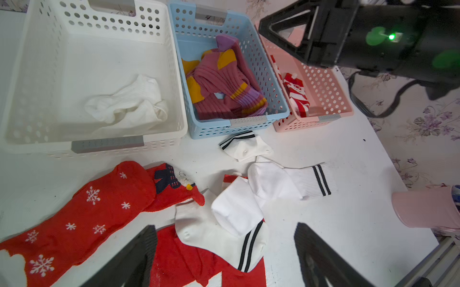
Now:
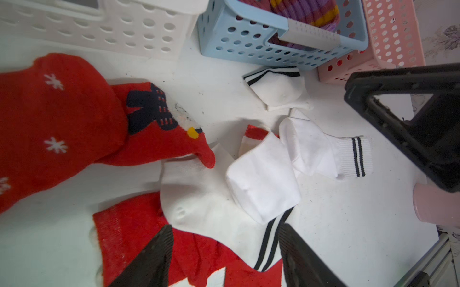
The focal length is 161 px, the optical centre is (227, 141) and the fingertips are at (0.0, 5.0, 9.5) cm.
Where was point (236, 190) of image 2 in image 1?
[218, 217]
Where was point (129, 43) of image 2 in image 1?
[154, 147]
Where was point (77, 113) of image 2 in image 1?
[133, 188]
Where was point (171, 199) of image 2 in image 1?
[181, 227]
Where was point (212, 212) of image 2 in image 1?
[207, 233]
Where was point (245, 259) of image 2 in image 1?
[232, 263]
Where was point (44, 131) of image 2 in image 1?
[121, 199]
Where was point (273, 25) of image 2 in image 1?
[222, 126]
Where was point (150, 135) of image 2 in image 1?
[167, 192]
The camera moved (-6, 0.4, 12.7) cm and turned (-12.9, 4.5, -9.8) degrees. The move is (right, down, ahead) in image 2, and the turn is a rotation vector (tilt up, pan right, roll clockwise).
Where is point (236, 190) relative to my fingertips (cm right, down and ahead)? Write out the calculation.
Same point in image 1: (218, 217)
Lens distortion: small
Corrected for the turn = (218, 217) rotated by (12.9, -4.5, 9.8) degrees = (197, 174)
Shift in x = 197 − 236 = -39 px
Pixels from centre = 197 − 227 = -30 px
Depth = (focal length × move right − pixels from centre × move ahead) ÷ shift = (161 × (-6) − (-30) × 12.7) ÷ (-39) = (-966 − (-381)) ÷ (-39) = -585 ÷ (-39) = 15.0 cm
Right of the camera ≈ 0.8 cm
Down from the camera ≈ 4.3 cm
From the fingertips = (right, down, depth) − fingertips = (0.8, 4.3, 15.0) − (0.0, 5.0, 9.5) = (0.8, -0.7, 5.5) cm
Is that point where the fingertips would close? no
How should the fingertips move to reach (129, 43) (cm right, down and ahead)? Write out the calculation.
Same point in image 1: (154, 147)
Lens distortion: small, but non-square pixels can throw off triangulation
Depth ≈ 14.2 cm
Right of the camera ≈ -8.6 cm
Down from the camera ≈ -8.1 cm
From the fingertips = (right, down, depth) − fingertips = (-8.6, -8.1, 14.2) − (0.0, 5.0, 9.5) = (-8.6, -13.1, 4.7) cm
Is that point where the fingertips would close? no
